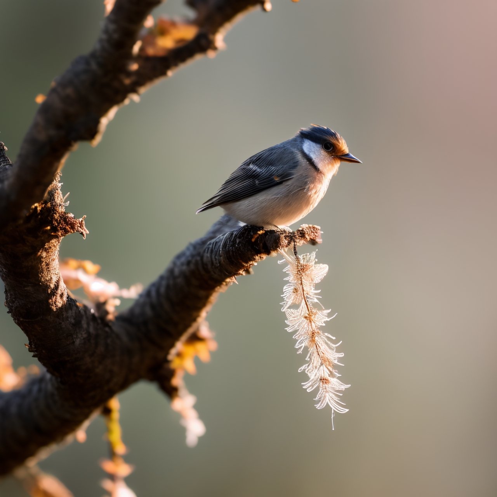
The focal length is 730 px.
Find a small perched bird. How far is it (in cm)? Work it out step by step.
Location: (283, 179)
Endpoints: (197, 212), (346, 143)
Size in pixels = sqrt((346 - 197)^2 + (212 - 143)^2) = 164 px
Physical size: about 9.8 cm
Distance from the camera = focal length * physical size / size in pixels = 730 * 9.8 / 164 = 43.6 cm
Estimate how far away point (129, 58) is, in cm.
27.4
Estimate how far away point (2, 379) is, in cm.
40.1
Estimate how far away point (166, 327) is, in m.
0.413
